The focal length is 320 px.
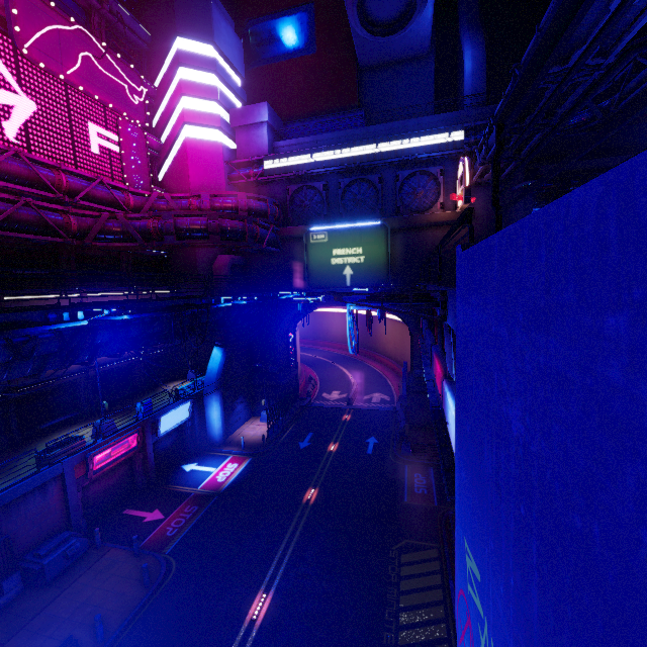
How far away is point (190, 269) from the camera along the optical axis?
3188cm

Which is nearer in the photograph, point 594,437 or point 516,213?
point 594,437

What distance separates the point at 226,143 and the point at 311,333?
148ft

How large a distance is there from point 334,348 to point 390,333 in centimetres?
1973

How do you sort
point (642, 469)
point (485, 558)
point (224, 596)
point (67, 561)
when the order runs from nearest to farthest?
point (642, 469) → point (485, 558) → point (224, 596) → point (67, 561)

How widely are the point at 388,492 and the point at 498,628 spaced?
20374 millimetres

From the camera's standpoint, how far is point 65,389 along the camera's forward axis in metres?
23.2

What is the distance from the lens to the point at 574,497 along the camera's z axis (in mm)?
1256

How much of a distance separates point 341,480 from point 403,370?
8713 millimetres

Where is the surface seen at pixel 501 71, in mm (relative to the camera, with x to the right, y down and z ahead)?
(20597, -29116, 37344)

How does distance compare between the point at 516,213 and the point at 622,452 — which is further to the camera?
the point at 516,213

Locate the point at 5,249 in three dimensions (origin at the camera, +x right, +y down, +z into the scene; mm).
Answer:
(-19533, -4565, 19875)

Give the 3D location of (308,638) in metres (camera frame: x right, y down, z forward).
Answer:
(-0.56, 12.02, 12.34)

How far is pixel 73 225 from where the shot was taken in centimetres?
2006

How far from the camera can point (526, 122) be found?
57.5ft

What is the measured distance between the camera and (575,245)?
1222mm

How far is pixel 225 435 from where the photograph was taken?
28.6 m

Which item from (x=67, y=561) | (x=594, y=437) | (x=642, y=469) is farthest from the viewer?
(x=67, y=561)

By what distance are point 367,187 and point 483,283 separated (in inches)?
1205

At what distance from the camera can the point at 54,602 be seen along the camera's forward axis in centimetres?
1409

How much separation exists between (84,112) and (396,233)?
24.8 meters

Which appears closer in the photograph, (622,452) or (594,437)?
(622,452)

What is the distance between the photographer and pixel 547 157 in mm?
26984
